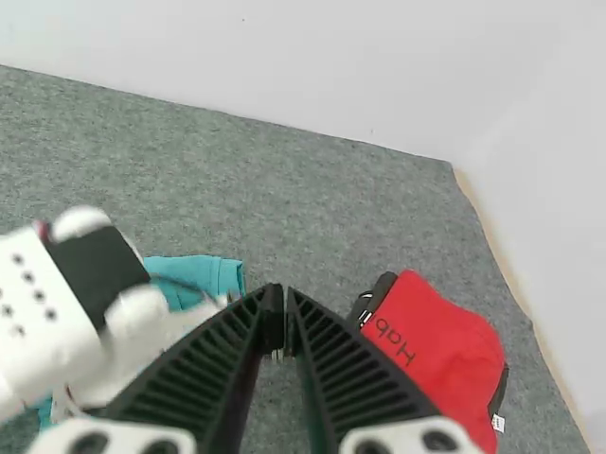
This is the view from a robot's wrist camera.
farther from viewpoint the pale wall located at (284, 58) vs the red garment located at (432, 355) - the pale wall
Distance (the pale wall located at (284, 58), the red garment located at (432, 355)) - 0.387 meters
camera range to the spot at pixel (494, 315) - 0.543 meters
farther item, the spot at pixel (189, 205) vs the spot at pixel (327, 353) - the spot at pixel (189, 205)
